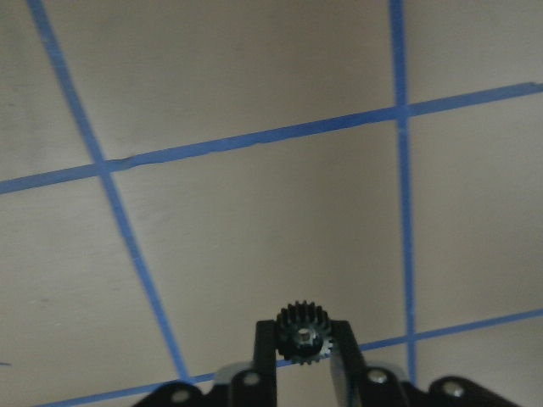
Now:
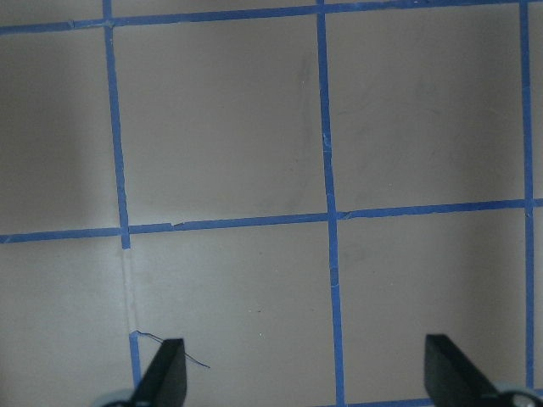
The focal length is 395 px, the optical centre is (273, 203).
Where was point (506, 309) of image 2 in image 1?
[374, 254]
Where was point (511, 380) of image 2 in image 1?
[384, 328]
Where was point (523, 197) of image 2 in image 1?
[392, 104]
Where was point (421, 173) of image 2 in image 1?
[226, 85]
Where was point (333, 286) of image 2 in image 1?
[134, 258]
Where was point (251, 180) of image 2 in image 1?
out of view
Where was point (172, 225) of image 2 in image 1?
out of view
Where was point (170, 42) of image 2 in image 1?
out of view
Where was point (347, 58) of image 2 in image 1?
out of view
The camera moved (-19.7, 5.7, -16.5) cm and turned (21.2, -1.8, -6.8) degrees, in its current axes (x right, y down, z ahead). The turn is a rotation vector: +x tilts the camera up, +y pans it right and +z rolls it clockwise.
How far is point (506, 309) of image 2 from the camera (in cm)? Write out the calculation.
In image 1: (374, 254)
Lens distortion: small
Corrected for the turn = (374, 254) rotated by (-21.2, 1.8, 6.8) degrees = (385, 434)
Disparity in y = 434 - 309 = 125 px
Pixels from centre = 434 - 203 = 231 px
Depth = (focal length * move down - pixels from centre * move ahead) / disparity = (395 * 5.7 - 231 * (-16.5)) / 125 = (2251.5 - (-3811.5)) / 125 = 6063 / 125 = 48.5 cm
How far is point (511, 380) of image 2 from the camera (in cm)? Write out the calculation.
In image 1: (384, 328)
Lens distortion: small
Corrected for the turn = (384, 328) rotated by (-21.2, 1.8, 6.8) degrees = (396, 540)
Disparity in y = 540 - 380 = 160 px
Pixels from centre = 540 - 203 = 337 px
Depth = (focal length * move down - pixels from centre * move ahead) / disparity = (395 * 5.7 - 337 * (-16.5)) / 160 = (2251.5 - (-5560.5)) / 160 = 7812 / 160 = 48.8 cm
